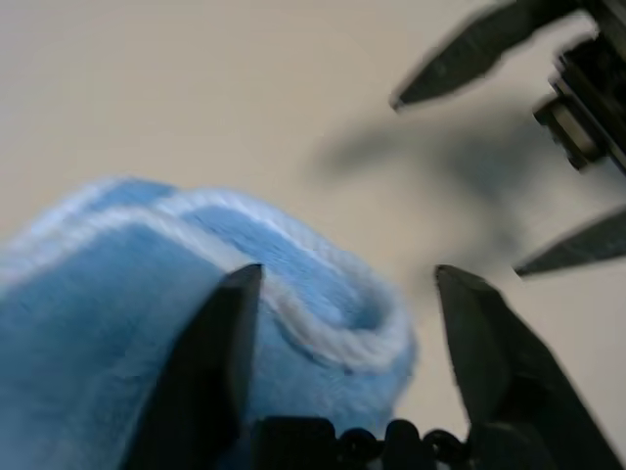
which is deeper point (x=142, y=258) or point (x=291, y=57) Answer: Point (x=291, y=57) sits farther back.
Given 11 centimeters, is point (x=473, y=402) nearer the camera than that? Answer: Yep.
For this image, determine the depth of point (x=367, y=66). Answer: 26.9 centimeters or so.
